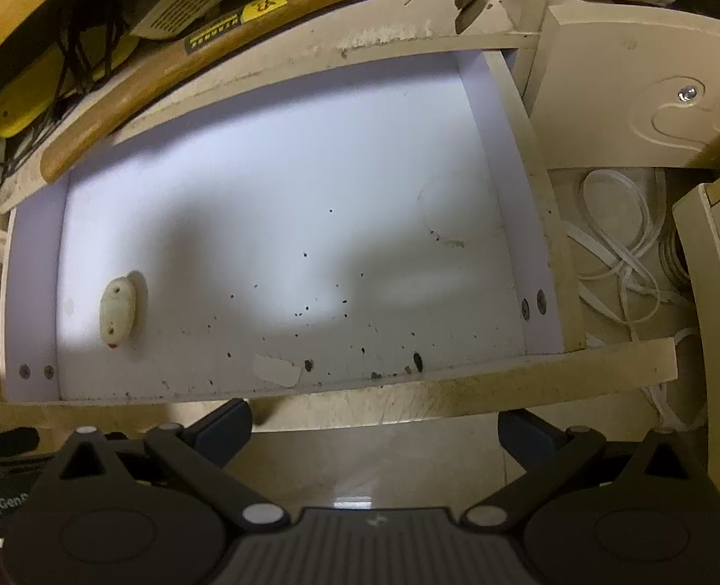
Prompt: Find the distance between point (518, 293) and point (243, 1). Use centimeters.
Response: 26.8

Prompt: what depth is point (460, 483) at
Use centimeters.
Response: 29.3

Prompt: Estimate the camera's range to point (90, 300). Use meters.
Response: 0.280

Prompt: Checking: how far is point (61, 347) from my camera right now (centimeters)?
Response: 28.0

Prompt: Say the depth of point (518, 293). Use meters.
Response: 0.216

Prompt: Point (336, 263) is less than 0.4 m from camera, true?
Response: yes

